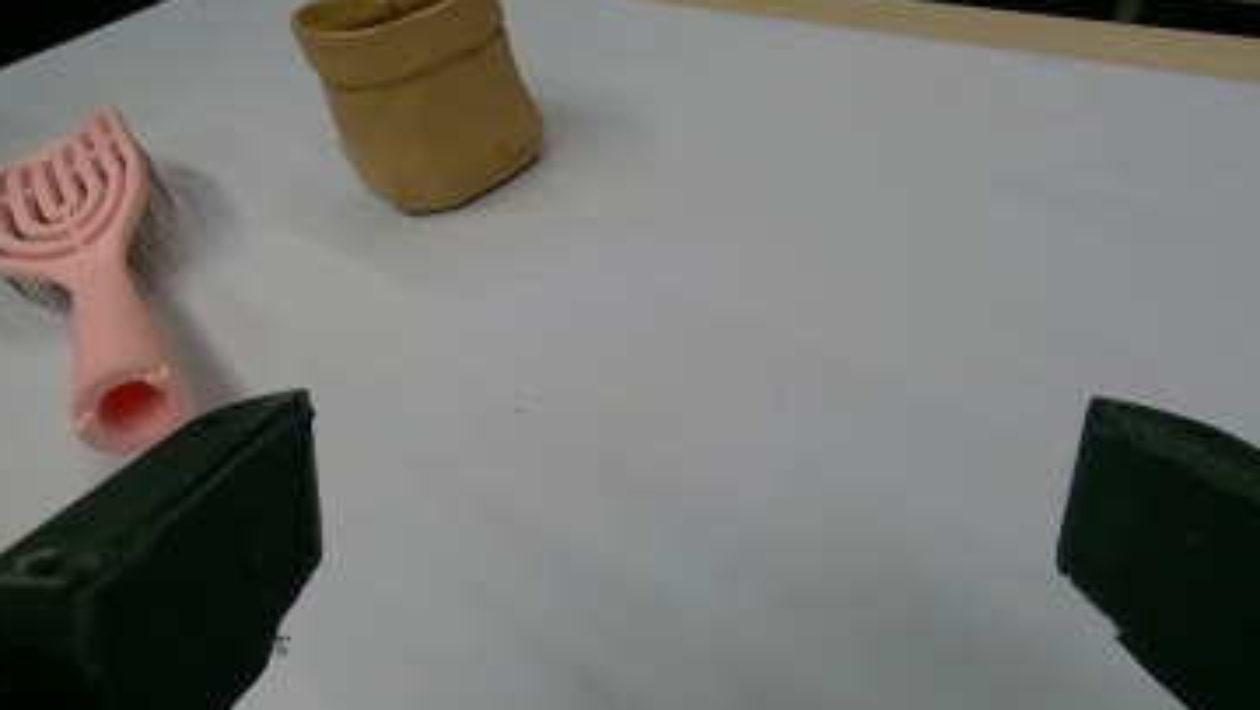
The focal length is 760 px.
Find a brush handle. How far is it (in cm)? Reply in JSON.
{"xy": [131, 386], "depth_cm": 22.5}
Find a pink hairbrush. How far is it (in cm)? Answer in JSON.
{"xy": [64, 215], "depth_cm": 29.7}
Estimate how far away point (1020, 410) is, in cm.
20.1
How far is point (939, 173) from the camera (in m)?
0.283
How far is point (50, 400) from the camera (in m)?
0.268
